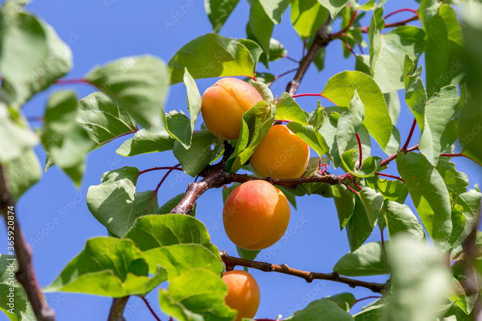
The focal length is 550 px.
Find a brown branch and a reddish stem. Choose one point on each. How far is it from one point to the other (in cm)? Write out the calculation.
Brown branch: at (299, 272), depth ~ 41.0 cm
Reddish stem: at (158, 187), depth ~ 47.2 cm
Difference in the image plane ~ 12.9 cm
Depth difference = 47.2 - 41.0 = 6.2 cm
Distance = sqrt(difference in the image plane**2 + depth difference**2) = sqrt(12.9**2 + 6.2**2) = 14.3 cm
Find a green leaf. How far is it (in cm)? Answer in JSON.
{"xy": [107, 270], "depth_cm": 29.4}
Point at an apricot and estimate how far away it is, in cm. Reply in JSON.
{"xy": [256, 215], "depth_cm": 40.2}
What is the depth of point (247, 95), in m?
0.43
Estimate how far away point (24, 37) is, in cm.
26.2
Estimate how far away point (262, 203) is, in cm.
40.2
